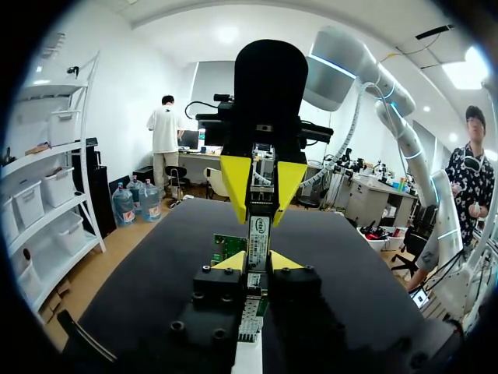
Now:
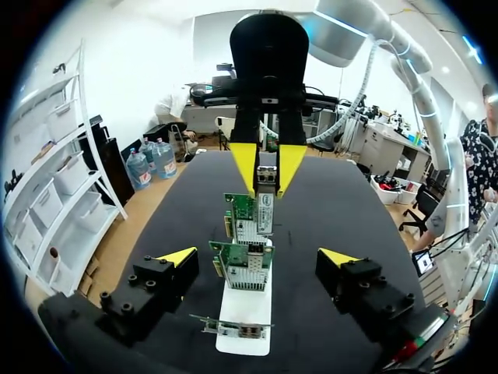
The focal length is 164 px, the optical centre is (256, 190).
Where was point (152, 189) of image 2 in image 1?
[133, 229]
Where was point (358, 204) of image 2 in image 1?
[348, 253]
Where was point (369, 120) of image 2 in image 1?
[354, 173]
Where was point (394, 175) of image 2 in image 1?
[380, 224]
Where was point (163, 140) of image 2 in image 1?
[151, 182]
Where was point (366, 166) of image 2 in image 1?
[352, 219]
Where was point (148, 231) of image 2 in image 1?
[125, 265]
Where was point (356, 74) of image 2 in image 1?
[342, 129]
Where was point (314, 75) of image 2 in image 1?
hidden
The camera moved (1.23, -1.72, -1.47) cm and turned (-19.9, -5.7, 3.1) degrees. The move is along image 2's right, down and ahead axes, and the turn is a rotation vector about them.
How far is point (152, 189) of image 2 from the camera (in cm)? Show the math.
In image 1: (133, 229)
Lens distortion: too large to triangulate
Depth ≈ 165.4 cm
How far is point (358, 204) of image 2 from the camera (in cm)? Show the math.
In image 1: (348, 253)
Lens distortion: too large to triangulate
Depth ≈ 42.4 cm
